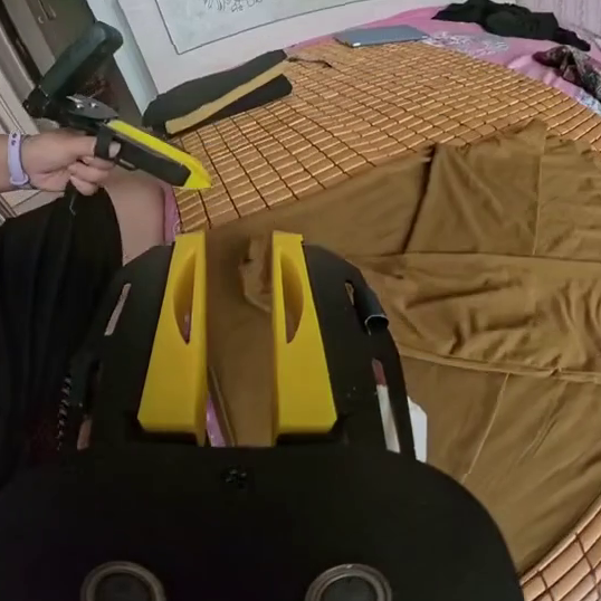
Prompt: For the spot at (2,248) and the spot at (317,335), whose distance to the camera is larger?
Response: Looks like the spot at (2,248).

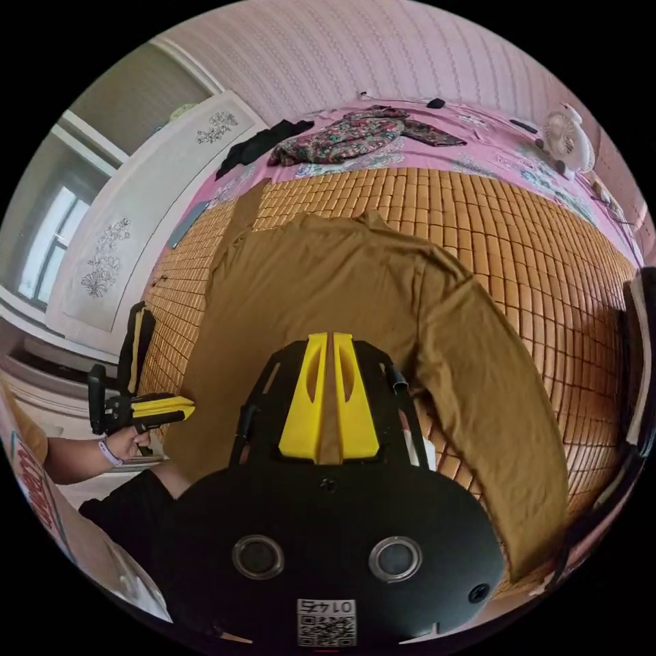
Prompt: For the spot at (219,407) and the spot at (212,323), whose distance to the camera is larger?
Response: Looks like the spot at (212,323).

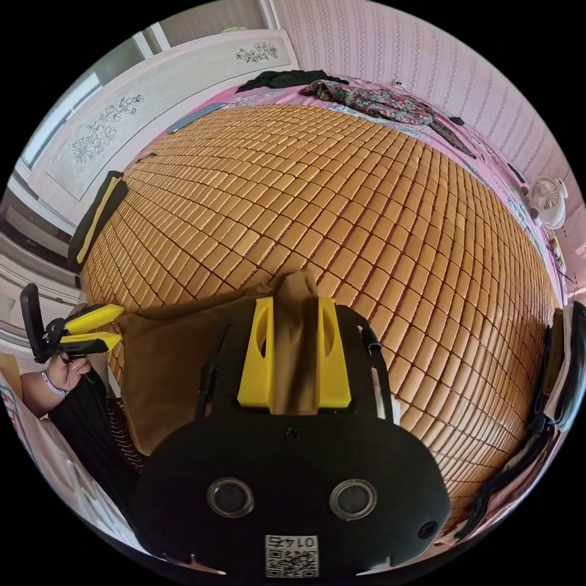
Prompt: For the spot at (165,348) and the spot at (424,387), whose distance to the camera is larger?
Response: Looks like the spot at (165,348).

